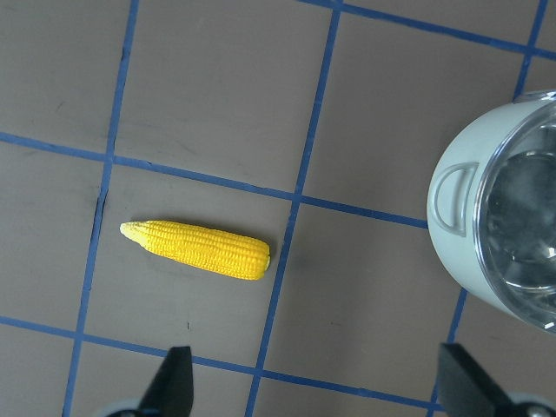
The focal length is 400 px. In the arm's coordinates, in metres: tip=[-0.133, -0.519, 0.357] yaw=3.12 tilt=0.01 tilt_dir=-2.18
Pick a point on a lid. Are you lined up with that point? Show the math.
Lid: at (514, 221)
Going straight down, the gripper lands at: (288, 228)
Error right in the picture ≈ 0.273 m
Error up in the picture ≈ 0.010 m
Picture right, in the arm's axes = (cos(yaw), sin(yaw)) = (cos(3.12), sin(3.12)) = (-1.000, 0.022)
Picture up, in the arm's axes = (-sin(yaw), cos(yaw)) = (-0.022, -1.000)
Move = error right × picture right + error up × picture up = 0.273 × (-1.000, 0.022) + 0.010 × (-0.022, -1.000) = (-0.273, -0.004) m
Goal = tip + move = (-0.133, -0.519) + (-0.273, -0.004) = (-0.406, -0.523) m
Distance to move = √((-0.273)² + (-0.004)²) = 0.273 m
Lined up (within 0.02 m)? 0.273 ≥ 0.02, so no
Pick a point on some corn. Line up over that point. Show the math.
Corn: at (228, 254)
Going straight down, the gripper lands at: (288, 228)
Error right in the picture ≈ -0.071 m
Error up in the picture ≈ -0.023 m
Picture right, in the arm's axes = (cos(yaw), sin(yaw)) = (cos(3.12), sin(3.12)) = (-1.000, 0.022)
Picture up, in the arm's axes = (-sin(yaw), cos(yaw)) = (-0.022, -1.000)
Move = error right × picture right + error up × picture up = -0.071 × (-1.000, 0.022) + (-0.023) × (-0.022, -1.000) = (0.072, 0.021) m
Goal = tip + move = (-0.133, -0.519) + (0.072, 0.021) = (-0.061, -0.498) m
Distance to move = √(0.072² + 0.021²) = 0.075 m
Lined up already (within 0.02 m)? 0.075 ≥ 0.02, so no
